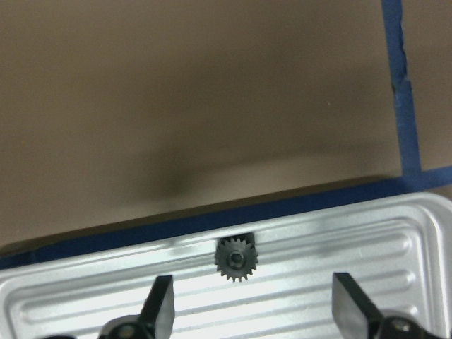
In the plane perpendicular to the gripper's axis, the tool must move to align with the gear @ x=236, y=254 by 0.8 cm to the left and 1.6 cm up.
